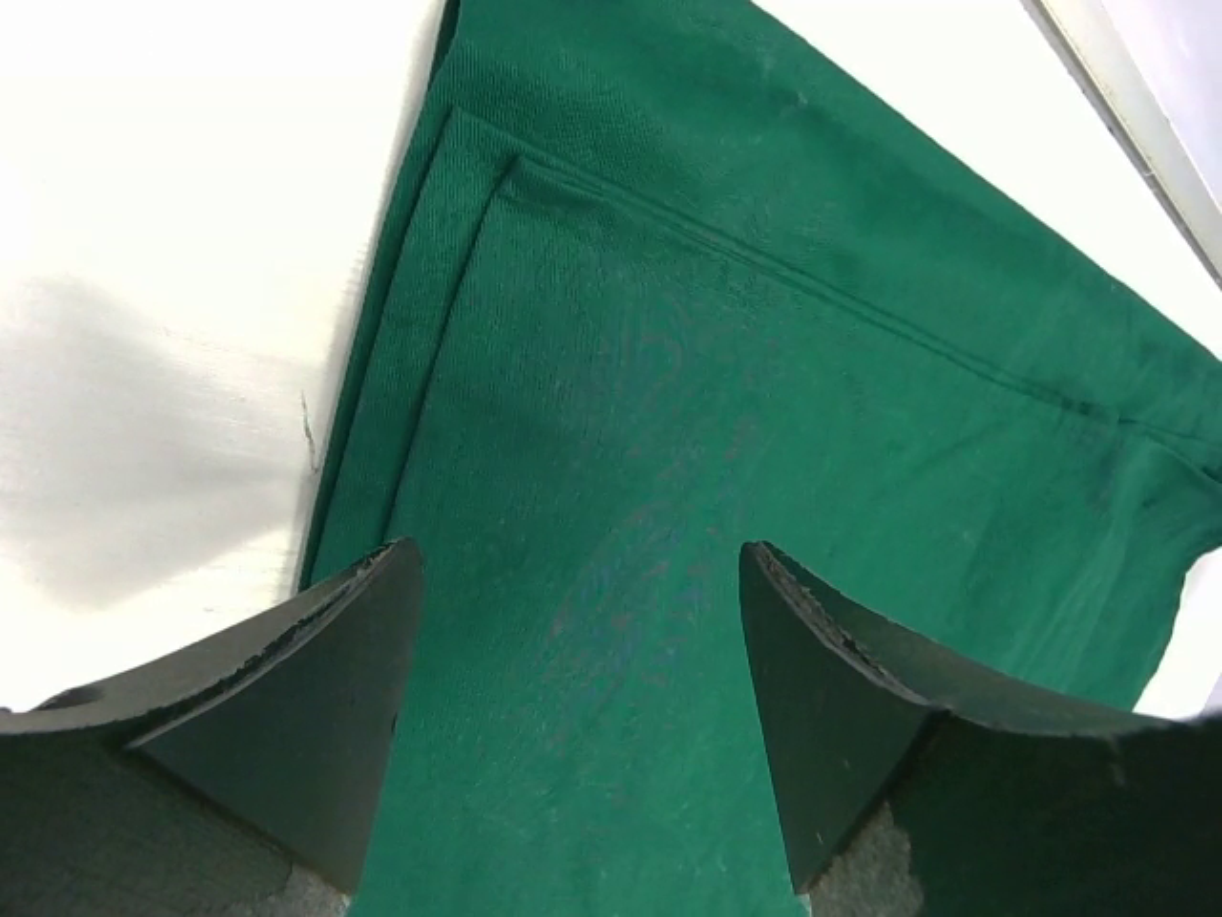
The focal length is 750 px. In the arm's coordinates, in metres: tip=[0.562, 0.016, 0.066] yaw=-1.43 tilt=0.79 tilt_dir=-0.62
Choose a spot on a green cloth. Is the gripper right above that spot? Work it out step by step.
Green cloth: pixel (694, 310)
Spot straight below the gripper: (491, 490)
Offset right in the image ≈ 0.060 m
Offset up in the image ≈ 0.038 m
Image right, in the arm's axes = (cos(yaw), sin(yaw)) = (cos(-1.43), sin(-1.43)) = (0.140, -0.990)
Image up, in the arm's axes = (-sin(yaw), cos(yaw)) = (0.990, 0.140)
Move = offset right × image right + offset up × image up = 0.060 × (0.140, -0.990) + 0.038 × (0.990, 0.140) = (0.046, -0.054) m
Target = tip + move = (0.562, 0.016) + (0.046, -0.054) = (0.608, -0.038) m
Distance to move = √(0.046² + (-0.054)²) = 0.071 m
Lined up (within 0.02 m)? 0.071 ≥ 0.02, so no
